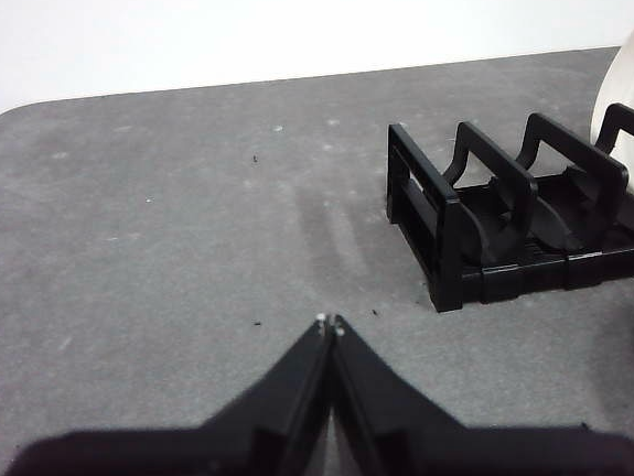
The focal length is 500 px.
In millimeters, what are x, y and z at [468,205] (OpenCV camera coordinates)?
(114, -24, 373)

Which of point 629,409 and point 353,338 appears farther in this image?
point 629,409

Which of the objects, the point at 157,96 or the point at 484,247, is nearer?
the point at 484,247

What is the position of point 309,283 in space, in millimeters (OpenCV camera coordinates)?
(-5, 31, 338)

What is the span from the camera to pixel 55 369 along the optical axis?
28.8 centimetres

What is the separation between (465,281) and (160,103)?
53.4 centimetres

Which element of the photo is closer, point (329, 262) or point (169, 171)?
point (329, 262)

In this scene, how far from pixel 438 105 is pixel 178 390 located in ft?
1.584

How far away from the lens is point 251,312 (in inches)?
12.49

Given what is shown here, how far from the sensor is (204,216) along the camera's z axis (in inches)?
16.63

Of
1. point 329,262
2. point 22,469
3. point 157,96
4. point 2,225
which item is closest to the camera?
point 22,469

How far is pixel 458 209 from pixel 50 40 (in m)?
0.662

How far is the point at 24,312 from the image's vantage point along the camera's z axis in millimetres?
331

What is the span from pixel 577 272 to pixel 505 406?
0.112 meters

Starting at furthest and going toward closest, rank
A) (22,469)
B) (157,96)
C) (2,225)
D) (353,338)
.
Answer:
(157,96) > (2,225) > (353,338) > (22,469)

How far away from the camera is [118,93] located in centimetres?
74.1

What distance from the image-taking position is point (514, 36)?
0.767 m

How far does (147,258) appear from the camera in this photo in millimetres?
375

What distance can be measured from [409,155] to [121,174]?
0.307 meters

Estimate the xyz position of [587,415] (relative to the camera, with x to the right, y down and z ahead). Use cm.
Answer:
(13.0, 8.6, 24.0)

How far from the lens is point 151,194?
46.2 cm

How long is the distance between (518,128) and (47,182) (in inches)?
19.22

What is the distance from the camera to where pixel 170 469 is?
0.053m
